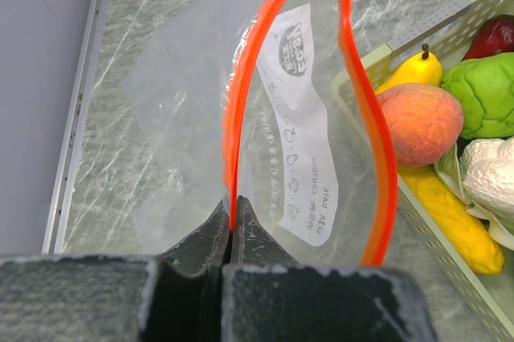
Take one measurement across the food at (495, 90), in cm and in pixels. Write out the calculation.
Actual size ≈ 6.0 cm
Endpoints: (489, 57), (503, 136)
Apparent size = √((503 - 489)² + (136 - 57)²) = 80 px
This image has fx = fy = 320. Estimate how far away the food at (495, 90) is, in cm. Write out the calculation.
Distance = focal length · actual size / apparent size = 320 · 6.0 / 80 = 24.0 cm
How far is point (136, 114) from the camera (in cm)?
41.0
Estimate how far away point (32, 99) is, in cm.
41.5
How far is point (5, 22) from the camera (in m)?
0.381
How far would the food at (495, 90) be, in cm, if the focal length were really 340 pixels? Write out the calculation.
Distance = focal length · actual size / apparent size = 340 · 6.0 / 80 = 25.5 cm
